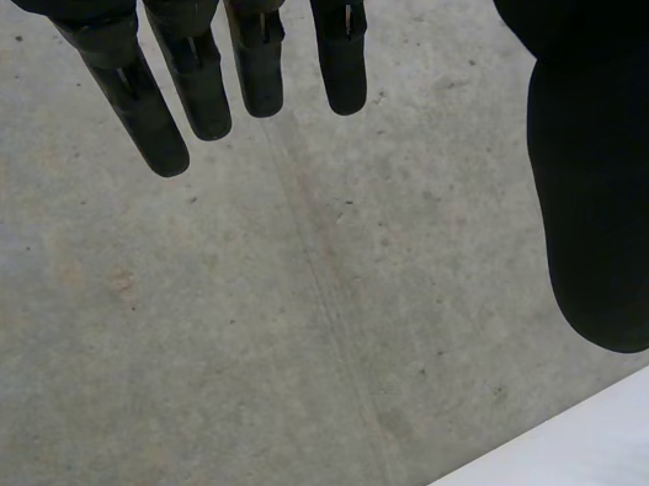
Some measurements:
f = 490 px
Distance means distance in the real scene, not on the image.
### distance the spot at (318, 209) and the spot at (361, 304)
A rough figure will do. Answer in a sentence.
A straight line from the spot at (318, 209) to the spot at (361, 304) would be 15 centimeters long.

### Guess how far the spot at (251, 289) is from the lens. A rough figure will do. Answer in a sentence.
The spot at (251, 289) has a depth from the camera of 66 centimeters.

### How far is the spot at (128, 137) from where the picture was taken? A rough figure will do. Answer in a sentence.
The image puts the spot at (128, 137) at a depth of 65 centimeters.

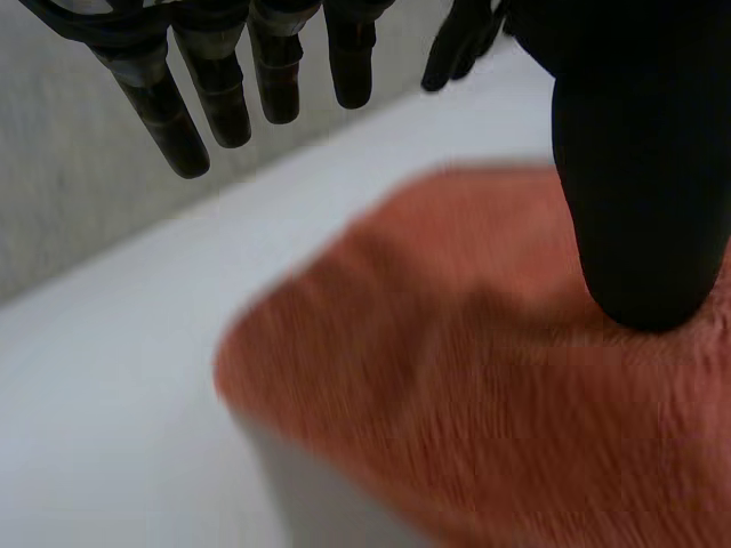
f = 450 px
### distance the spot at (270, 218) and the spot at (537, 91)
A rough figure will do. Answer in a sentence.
A straight line from the spot at (270, 218) to the spot at (537, 91) would be 32 centimeters long.

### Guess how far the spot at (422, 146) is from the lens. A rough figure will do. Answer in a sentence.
The spot at (422, 146) has a depth from the camera of 47 centimeters.

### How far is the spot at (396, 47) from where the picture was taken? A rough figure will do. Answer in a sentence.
The image puts the spot at (396, 47) at a depth of 69 centimeters.

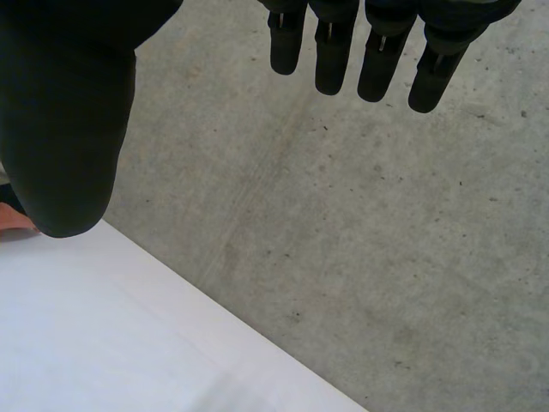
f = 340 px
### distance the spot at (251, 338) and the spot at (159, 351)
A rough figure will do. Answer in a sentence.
A straight line from the spot at (251, 338) to the spot at (159, 351) would be 22 centimeters long.

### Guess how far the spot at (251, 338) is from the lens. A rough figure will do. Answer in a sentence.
The spot at (251, 338) has a depth from the camera of 66 centimeters.

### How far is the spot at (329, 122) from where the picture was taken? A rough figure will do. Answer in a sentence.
The image puts the spot at (329, 122) at a depth of 67 centimeters.

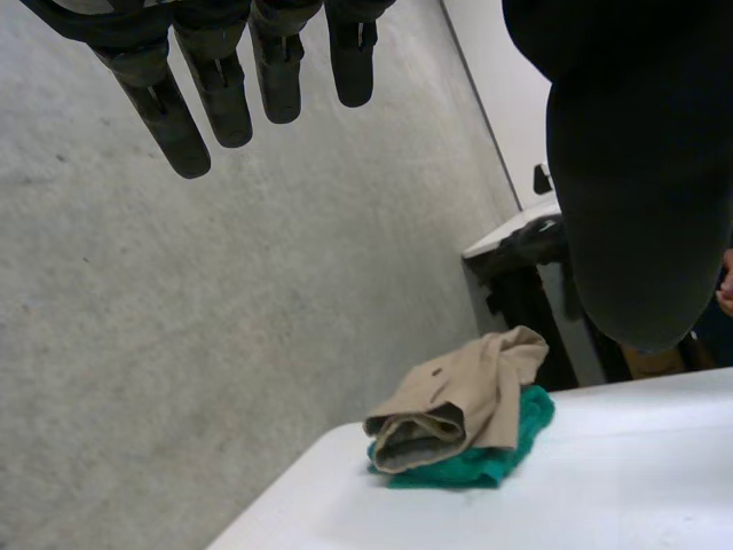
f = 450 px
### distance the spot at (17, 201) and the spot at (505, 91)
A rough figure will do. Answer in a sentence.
A straight line from the spot at (17, 201) to the spot at (505, 91) would be 236 centimeters long.

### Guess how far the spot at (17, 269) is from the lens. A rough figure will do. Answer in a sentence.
The spot at (17, 269) has a depth from the camera of 56 centimeters.

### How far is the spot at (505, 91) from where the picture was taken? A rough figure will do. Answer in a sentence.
The image puts the spot at (505, 91) at a depth of 240 centimeters.

